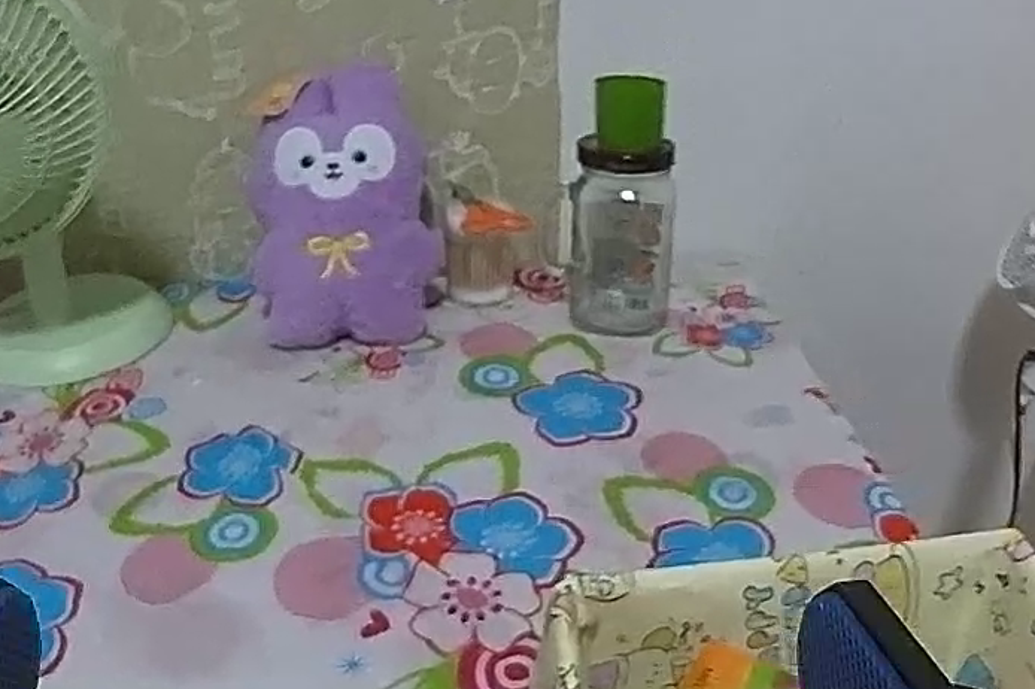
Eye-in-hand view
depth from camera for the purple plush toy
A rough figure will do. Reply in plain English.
Looking through the camera, the purple plush toy is about 662 millimetres away.
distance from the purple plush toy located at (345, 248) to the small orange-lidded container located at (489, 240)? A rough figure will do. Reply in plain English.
In the real scene, the purple plush toy located at (345, 248) and the small orange-lidded container located at (489, 240) are separated by 119 millimetres, point to point.
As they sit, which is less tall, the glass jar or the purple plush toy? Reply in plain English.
The one that's less tall is the glass jar.
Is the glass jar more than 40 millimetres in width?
yes
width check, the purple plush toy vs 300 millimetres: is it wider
no
